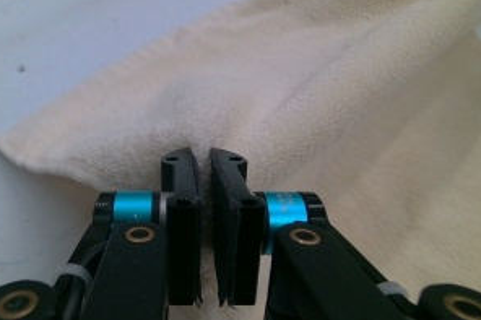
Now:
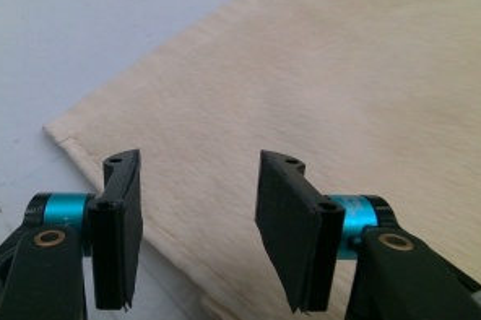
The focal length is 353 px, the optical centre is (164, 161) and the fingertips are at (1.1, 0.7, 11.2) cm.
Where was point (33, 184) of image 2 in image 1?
[43, 261]
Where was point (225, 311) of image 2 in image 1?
out of view
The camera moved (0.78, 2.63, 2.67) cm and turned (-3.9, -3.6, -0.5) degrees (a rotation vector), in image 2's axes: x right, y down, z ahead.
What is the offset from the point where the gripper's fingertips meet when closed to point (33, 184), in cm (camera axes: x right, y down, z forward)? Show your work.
Match in image 1: (43, 261)
Lens distortion: small
Corrected for the turn = (43, 261) rotated by (3.9, 3.6, 0.5) degrees = (68, 233)
Parallax in y = 233 - 184 = 49 px
Pixels from centre = 233 - 161 = 72 px
Depth = (focal length · move down - pixels from centre · move ahead) / parallax = (353 · 2.63 - 72 · 2.67) / 49 = (928.39 - 192.24) / 49 = 736.15 / 49 = 15.0 cm
Right of the camera = (x - centre x) · depth / focal length = (33 - 164) · 15.0 / 353 = -5.6 cm
Down from the camera = (y - centre y) · depth / focal length = (184 - 161) · 15.0 / 353 = 1.0 cm
Offset = (right, down, depth) - fingertips = (-5.6, 1.0, 15.0) - (1.1, 0.7, 11.2) = (-6.7, 0.3, 3.8) cm
Is that point where the fingertips would close? no
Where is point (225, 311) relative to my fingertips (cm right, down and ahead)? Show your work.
Match in image 1: out of view, so can't triangulate
Depth by eye ≈ 12.7 cm
Right of the camera = (x - centre x) · depth / focal length = (225 - 164) · 12.7 / 353 = 2.2 cm
Down from the camera = (y - centre y) · depth / focal length = (311 - 161) · 12.7 / 353 = 5.4 cm
Offset = (right, down, depth) - fingertips = (2.2, 5.4, 12.7) - (1.1, 0.7, 11.2) = (1.1, 4.7, 1.5) cm
Is that point where the fingertips would close? no
